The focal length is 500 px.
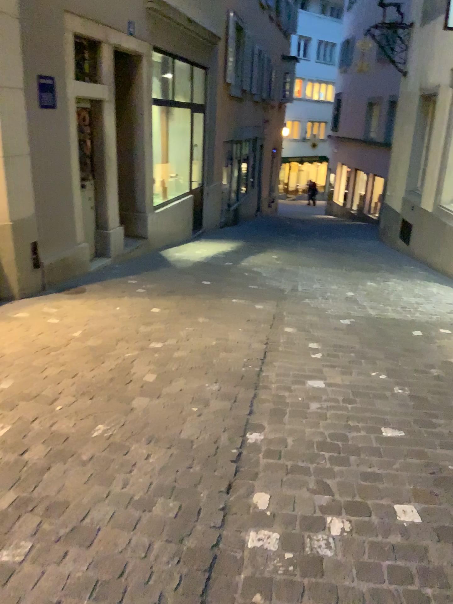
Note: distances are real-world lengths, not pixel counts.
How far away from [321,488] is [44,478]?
1.15 meters

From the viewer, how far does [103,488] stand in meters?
2.03

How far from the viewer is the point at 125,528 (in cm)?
182

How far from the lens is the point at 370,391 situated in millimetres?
3088

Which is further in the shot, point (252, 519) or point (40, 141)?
point (40, 141)

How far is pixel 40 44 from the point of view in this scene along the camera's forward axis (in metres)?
4.28

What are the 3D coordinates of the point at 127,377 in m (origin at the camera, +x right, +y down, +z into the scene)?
(-0.60, 0.50, 3.06)

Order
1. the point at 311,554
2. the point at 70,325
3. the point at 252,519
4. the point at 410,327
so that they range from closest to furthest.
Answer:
the point at 311,554
the point at 252,519
the point at 70,325
the point at 410,327

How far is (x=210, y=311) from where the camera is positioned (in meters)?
4.55

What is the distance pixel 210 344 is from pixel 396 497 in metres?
1.91

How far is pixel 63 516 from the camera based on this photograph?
185 cm

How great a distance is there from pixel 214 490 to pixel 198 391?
0.91 metres

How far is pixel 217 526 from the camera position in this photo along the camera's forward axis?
6.20 feet

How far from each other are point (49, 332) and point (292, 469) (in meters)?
2.19

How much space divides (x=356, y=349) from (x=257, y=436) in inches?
62.2

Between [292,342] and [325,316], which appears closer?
[292,342]

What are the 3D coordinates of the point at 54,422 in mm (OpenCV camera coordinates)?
(-847, 628, 2490)

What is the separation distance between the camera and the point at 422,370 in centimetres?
343

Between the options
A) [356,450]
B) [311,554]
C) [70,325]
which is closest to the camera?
[311,554]

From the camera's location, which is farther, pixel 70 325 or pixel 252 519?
pixel 70 325

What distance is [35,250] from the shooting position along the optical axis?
4629 millimetres

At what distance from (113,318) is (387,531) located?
2794 millimetres

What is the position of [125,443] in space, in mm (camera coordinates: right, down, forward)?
(-469, 692, 2352)
